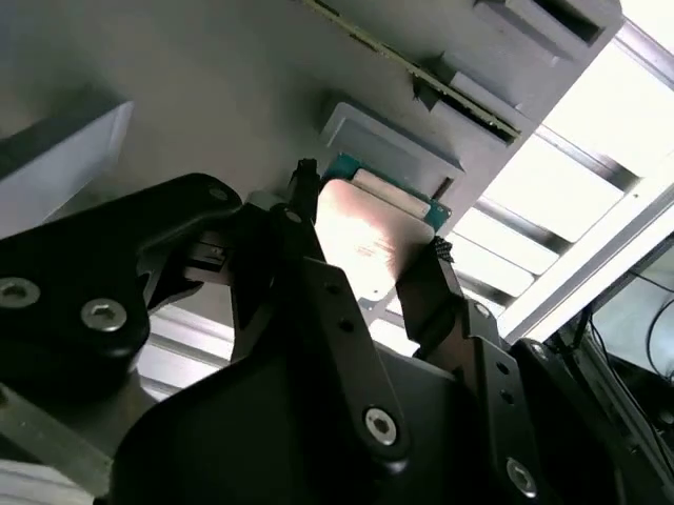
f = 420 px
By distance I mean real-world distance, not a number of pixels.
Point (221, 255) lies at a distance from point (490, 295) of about 16.5 centimetres.
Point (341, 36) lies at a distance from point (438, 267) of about 8.7 centimetres.
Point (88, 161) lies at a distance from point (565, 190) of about 19.6 centimetres.
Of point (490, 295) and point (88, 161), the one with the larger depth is point (490, 295).
